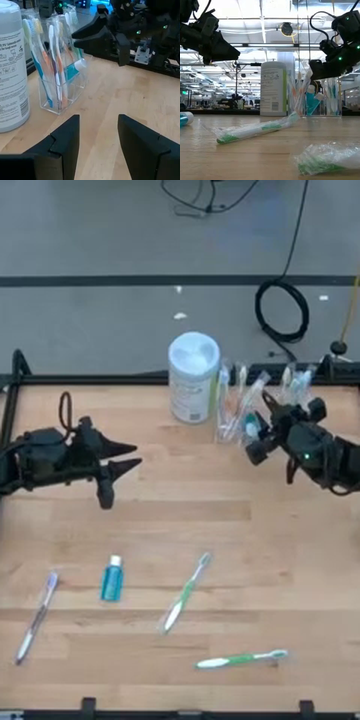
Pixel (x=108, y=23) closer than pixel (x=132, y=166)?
no

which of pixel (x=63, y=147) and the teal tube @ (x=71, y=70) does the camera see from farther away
teal tube @ (x=71, y=70)

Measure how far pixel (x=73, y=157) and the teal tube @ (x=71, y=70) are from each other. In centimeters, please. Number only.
29.1

